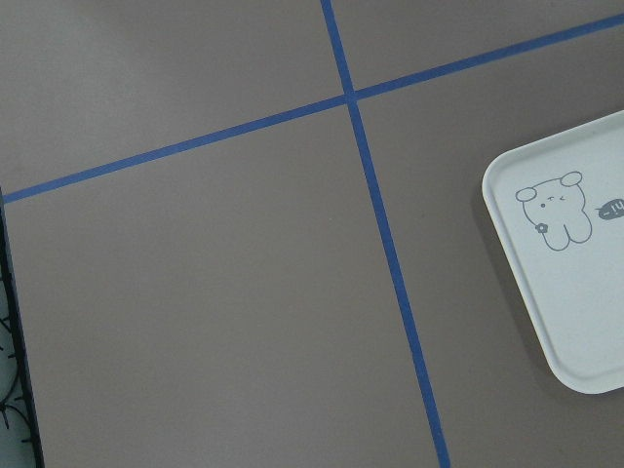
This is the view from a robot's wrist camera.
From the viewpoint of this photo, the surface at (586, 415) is 391 mm away.
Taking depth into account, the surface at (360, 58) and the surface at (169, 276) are 290 mm apart.
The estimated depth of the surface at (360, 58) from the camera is 450 mm.
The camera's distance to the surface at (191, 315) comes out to 454 mm.
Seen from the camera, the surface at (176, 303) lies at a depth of 457 mm.
